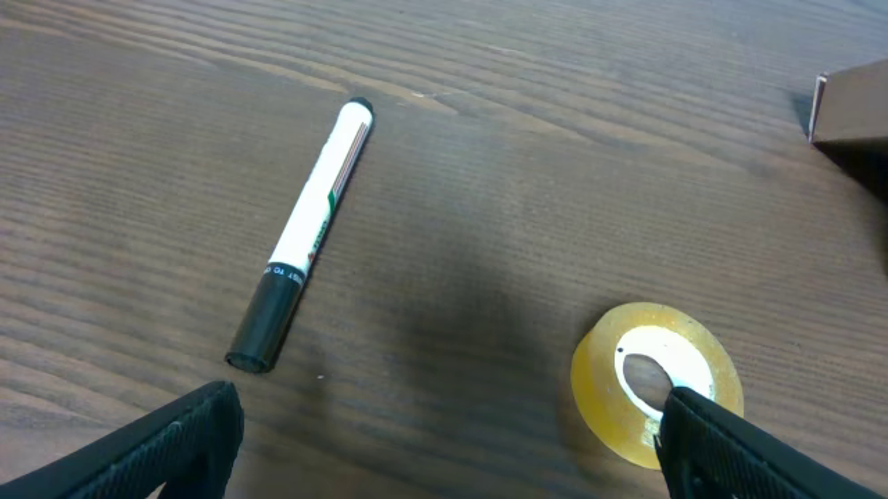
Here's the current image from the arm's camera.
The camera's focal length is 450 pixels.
Input: Is the gripper pointing at the marker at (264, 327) tightly enough, meaning within 5 cm? Yes or no?
Output: no
Input: Distance from the jaw tips to the marker along the approach axis? A rough figure will do.
Output: 6 cm
